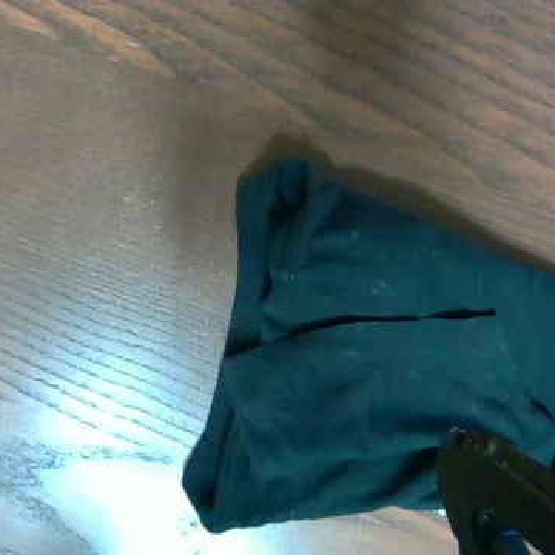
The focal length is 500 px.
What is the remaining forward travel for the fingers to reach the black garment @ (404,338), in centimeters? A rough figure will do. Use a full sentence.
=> The forward offset of the black garment @ (404,338) from the gripper's fingertips along the gripper's axis is 14 cm.
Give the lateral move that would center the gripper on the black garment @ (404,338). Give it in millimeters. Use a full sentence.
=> Lining my fingers up with the black garment @ (404,338) takes a sideways move of 99 mm right.
